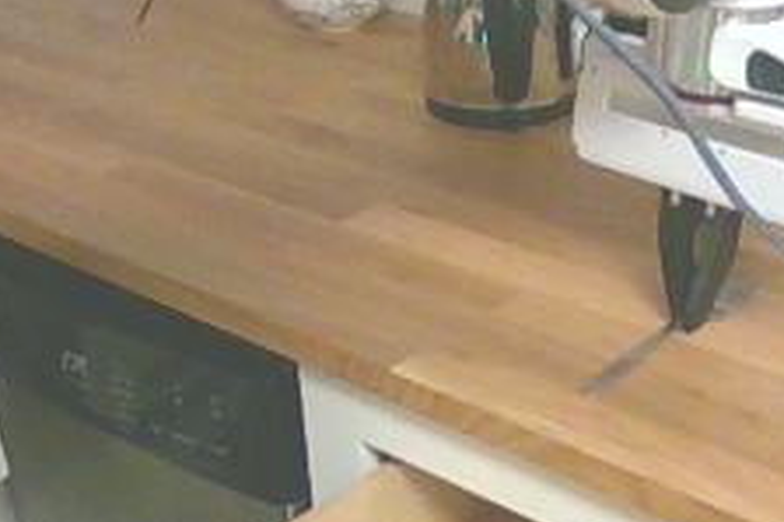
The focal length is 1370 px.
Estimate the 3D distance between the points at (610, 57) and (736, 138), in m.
0.104
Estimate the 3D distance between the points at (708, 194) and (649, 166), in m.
0.048
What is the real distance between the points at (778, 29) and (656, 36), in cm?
7.1
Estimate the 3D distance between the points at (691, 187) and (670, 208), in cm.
3.0
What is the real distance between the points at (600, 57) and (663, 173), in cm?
8.5
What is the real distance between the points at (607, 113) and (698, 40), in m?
0.110
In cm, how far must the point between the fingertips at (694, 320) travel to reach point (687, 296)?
2.0
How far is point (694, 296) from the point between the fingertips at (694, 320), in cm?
2.7
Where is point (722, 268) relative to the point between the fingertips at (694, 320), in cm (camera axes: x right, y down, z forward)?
1.4, -3.2, -3.0
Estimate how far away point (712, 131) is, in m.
0.834
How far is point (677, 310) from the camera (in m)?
0.912
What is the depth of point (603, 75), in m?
0.875
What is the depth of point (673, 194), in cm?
87.9
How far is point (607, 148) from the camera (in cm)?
89.5
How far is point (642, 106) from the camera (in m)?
0.866
